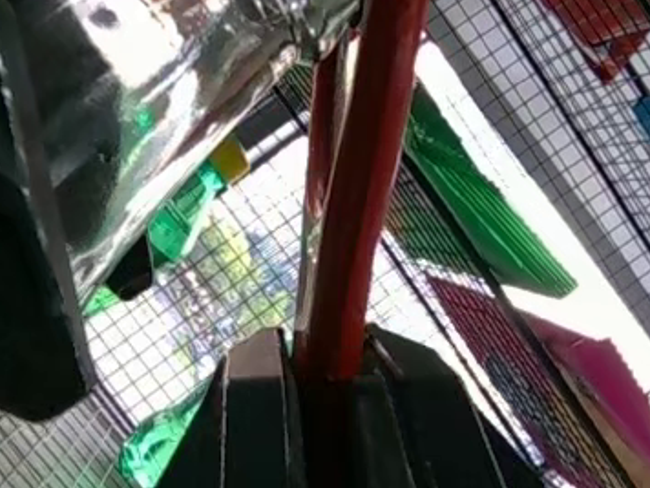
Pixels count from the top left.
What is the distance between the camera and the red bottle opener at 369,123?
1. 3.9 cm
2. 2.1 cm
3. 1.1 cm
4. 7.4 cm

4

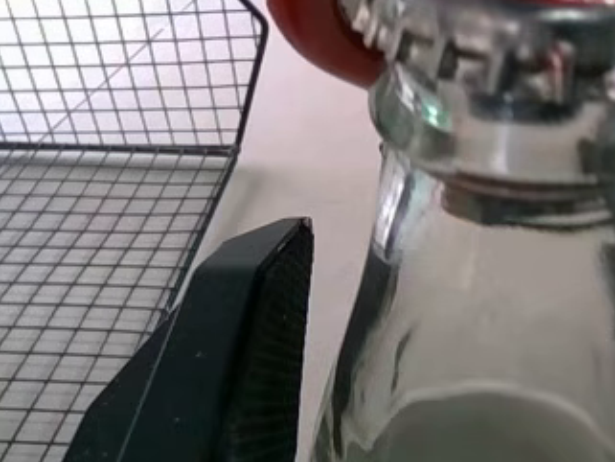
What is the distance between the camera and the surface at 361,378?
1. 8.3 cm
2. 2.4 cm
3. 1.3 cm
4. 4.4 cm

1

